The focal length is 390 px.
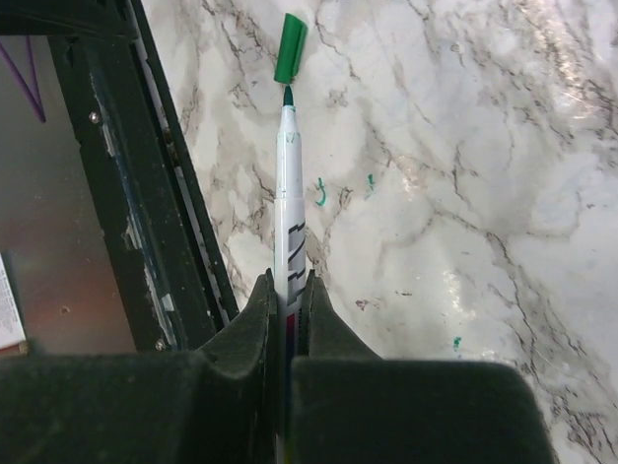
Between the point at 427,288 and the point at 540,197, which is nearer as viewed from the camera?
the point at 540,197

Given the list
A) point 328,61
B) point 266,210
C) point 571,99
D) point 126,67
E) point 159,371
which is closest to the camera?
point 159,371

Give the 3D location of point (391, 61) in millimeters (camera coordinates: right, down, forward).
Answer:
(47, -98, 221)

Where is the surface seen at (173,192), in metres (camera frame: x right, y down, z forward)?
(-0.120, -0.035, 0.345)

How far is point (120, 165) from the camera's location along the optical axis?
38.1 centimetres

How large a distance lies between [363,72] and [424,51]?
37 millimetres

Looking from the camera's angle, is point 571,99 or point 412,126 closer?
point 571,99

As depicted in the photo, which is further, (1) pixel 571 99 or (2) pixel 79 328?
(2) pixel 79 328

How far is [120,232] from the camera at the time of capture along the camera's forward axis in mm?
388

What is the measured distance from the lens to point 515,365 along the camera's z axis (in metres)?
0.198

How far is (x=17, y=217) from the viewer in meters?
0.533

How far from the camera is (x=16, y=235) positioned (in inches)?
21.29

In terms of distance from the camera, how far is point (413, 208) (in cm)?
22.2

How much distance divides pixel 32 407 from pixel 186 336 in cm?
34.2

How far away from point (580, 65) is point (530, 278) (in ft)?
0.331

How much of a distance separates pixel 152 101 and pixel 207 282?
0.574ft

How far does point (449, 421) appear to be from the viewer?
0.103 feet

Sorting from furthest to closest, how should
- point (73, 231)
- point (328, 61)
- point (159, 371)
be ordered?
point (73, 231), point (328, 61), point (159, 371)

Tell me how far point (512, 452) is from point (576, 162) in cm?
18.8

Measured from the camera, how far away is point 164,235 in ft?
1.170

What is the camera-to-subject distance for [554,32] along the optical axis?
17.7cm

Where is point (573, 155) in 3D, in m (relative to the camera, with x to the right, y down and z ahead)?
(0.122, -0.036, 0.177)

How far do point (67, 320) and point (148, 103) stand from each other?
0.299m
